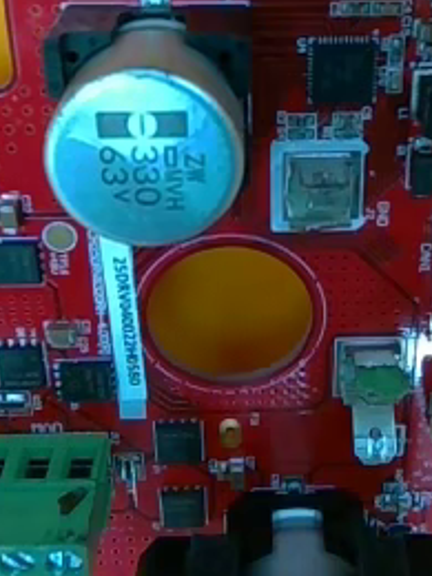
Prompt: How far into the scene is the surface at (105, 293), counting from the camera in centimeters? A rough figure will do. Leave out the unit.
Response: 10

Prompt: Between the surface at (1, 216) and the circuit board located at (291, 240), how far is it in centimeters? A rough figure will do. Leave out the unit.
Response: 3

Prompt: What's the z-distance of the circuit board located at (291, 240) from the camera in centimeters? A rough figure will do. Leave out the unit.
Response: 10

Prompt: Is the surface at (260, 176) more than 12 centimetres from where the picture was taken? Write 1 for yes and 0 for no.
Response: 0

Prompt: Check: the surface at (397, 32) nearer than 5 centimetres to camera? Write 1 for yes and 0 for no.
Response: 0

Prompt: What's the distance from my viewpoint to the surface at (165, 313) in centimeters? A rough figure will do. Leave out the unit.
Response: 11

